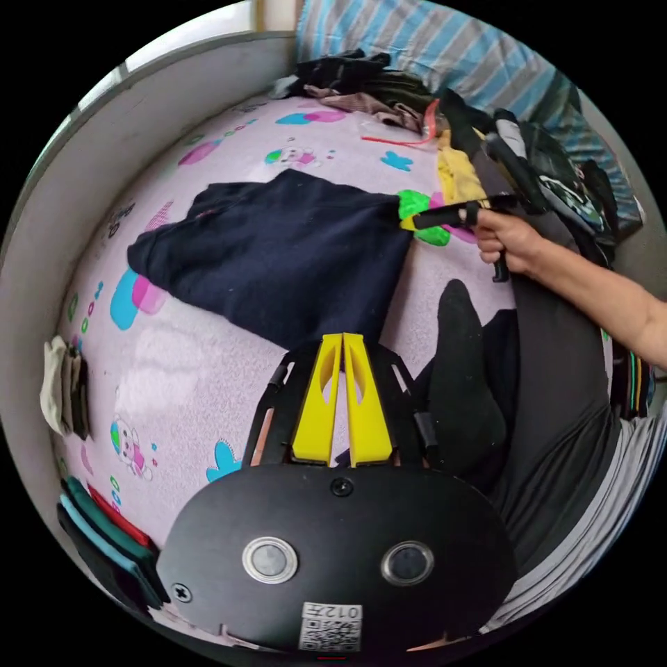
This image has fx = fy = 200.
the surface at 190,324 to the surface at 400,261 dist (inches) = 14
camera depth of the surface at 408,237 (inches) = 12
measured depth of the surface at 287,234 (inches) = 11
estimated depth of the surface at 404,283 (inches) = 12
distant one of the surface at 325,183, the surface at 190,324 = surface at 325,183
more remote of the surface at 303,454 and the surface at 400,261 = surface at 400,261
point-to-point distance the surface at 303,454–the surface at 287,234 (inches) = 12
